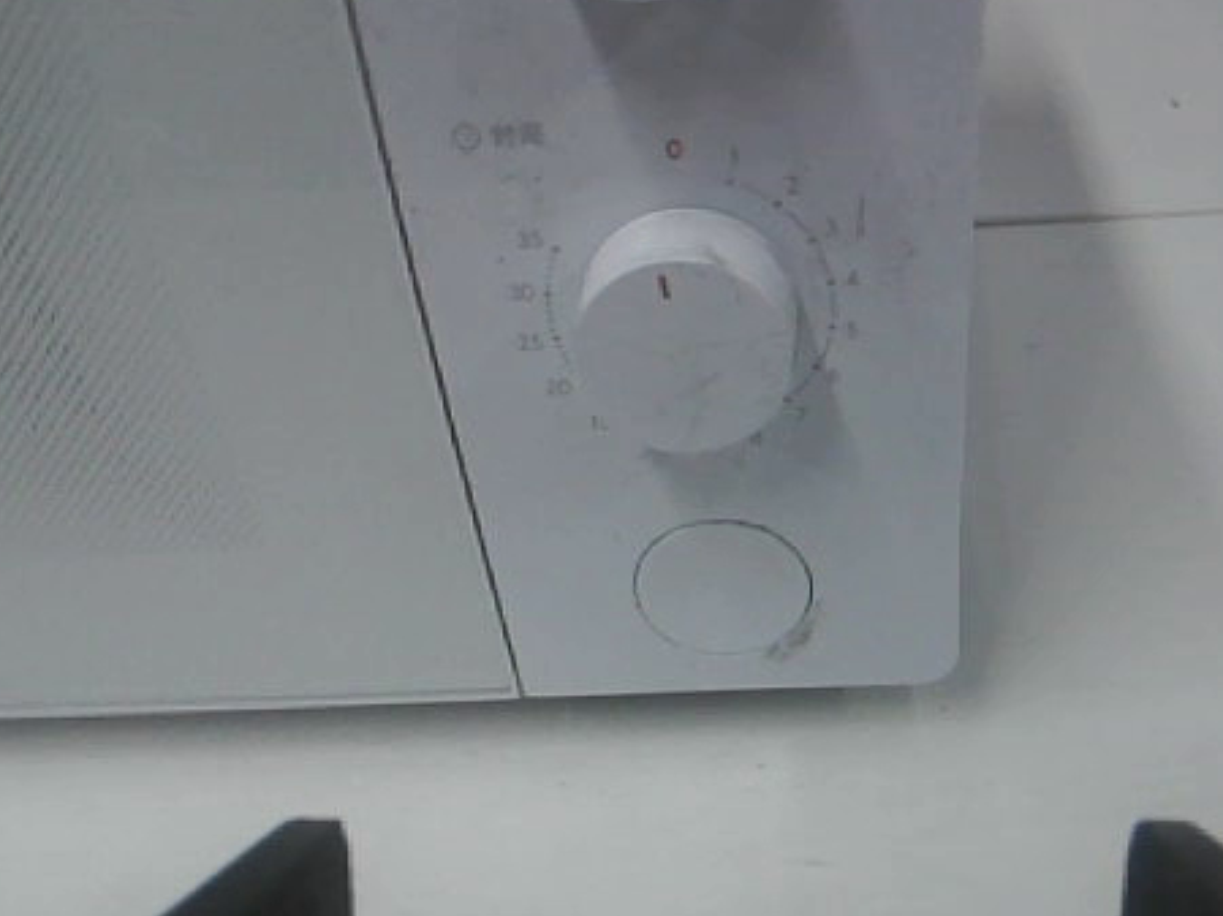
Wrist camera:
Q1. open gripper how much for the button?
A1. 35 mm

